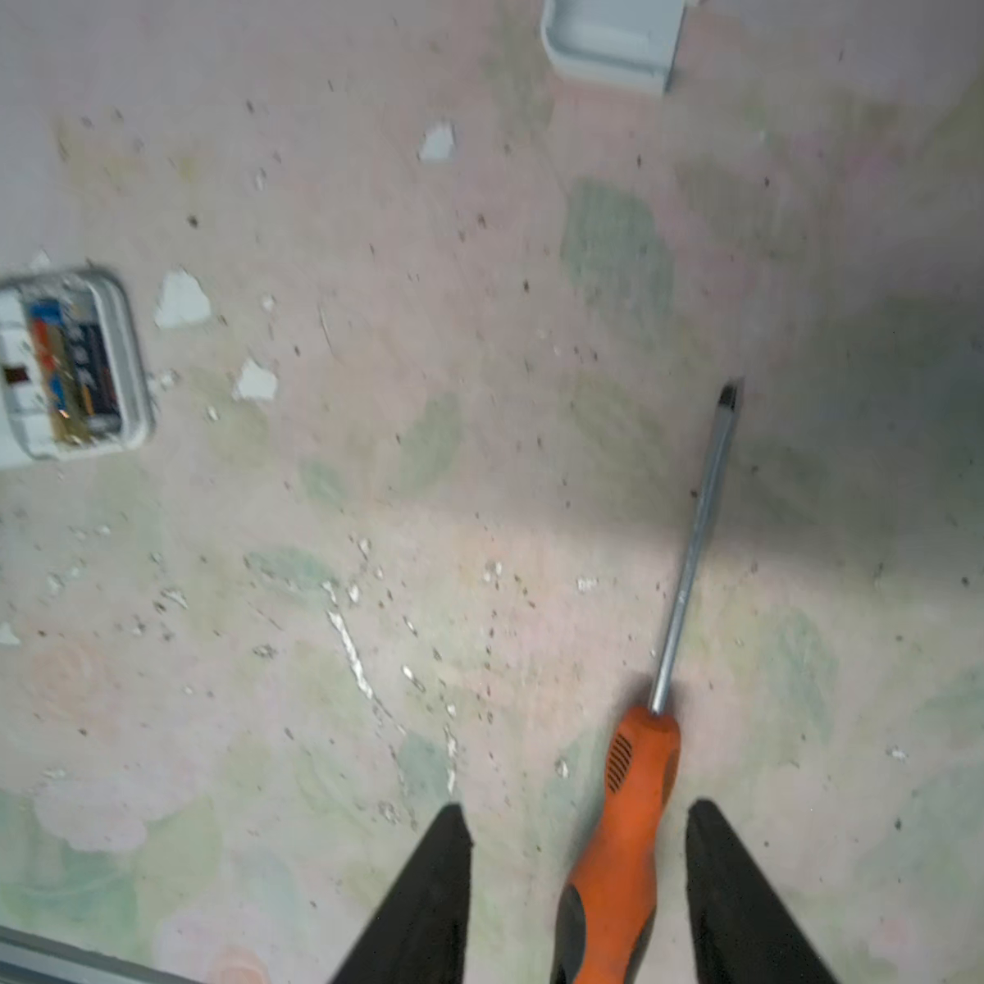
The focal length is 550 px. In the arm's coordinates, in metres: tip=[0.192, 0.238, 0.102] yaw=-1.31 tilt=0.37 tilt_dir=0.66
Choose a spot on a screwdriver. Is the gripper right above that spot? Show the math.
Screwdriver: at (608, 893)
Where the gripper would land: (605, 637)
Gap right in the picture: about 0.003 m
Gap up in the picture: about -0.067 m
Picture right, in the arm's axes = (cos(yaw), sin(yaw)) = (cos(-1.31), sin(-1.31)) = (0.258, -0.966)
Picture up, in the arm's axes = (-sin(yaw), cos(yaw)) = (0.966, 0.258)
Move = gap right * picture right + gap up * picture up = 0.003 * (0.258, -0.966) + (-0.067) * (0.966, 0.258) = (-0.064, -0.020) m
New position = tip + move = (0.192, 0.238) + (-0.064, -0.020) = (0.128, 0.218) m
Distance to move = sqrt((-0.064)^2 + (-0.020)^2) = 0.067 m
Lined up (within 0.02 m)? 0.067 >= 0.02, so no
